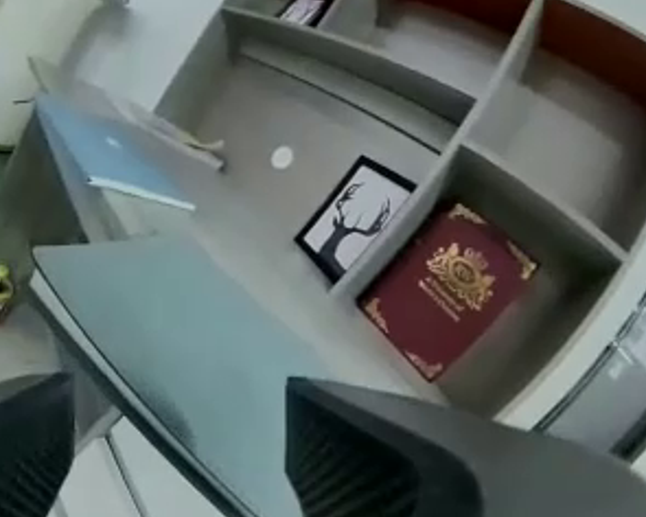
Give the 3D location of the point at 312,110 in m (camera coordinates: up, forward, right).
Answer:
(0.308, 0.679, -0.008)

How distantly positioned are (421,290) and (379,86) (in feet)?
1.218

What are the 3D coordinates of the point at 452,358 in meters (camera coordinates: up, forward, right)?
(-0.139, 0.499, 0.188)

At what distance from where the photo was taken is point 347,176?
62.7 cm

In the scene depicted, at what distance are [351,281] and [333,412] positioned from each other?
0.414 m

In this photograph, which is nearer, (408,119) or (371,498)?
(371,498)

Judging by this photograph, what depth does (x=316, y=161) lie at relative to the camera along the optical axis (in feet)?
2.174

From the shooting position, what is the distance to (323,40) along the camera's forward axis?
555 mm

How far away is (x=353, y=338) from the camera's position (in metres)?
0.401

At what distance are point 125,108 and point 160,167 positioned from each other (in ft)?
0.966

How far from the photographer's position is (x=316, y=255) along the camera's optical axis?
609mm

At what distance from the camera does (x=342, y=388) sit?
83mm

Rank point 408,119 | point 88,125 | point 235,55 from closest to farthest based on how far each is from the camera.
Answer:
point 88,125 < point 408,119 < point 235,55

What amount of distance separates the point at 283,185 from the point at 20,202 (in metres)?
0.614

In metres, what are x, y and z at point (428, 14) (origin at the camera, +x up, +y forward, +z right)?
(0.465, 0.604, 0.248)

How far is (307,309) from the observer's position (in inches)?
14.21

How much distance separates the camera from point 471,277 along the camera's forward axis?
50.3 centimetres

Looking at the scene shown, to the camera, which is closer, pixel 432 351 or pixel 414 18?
pixel 432 351

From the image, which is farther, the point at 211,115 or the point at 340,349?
the point at 211,115

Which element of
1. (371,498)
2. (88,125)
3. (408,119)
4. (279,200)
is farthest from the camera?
(279,200)

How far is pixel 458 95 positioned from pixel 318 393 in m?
0.497

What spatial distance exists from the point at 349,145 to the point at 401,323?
0.333 m

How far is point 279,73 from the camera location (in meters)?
0.720
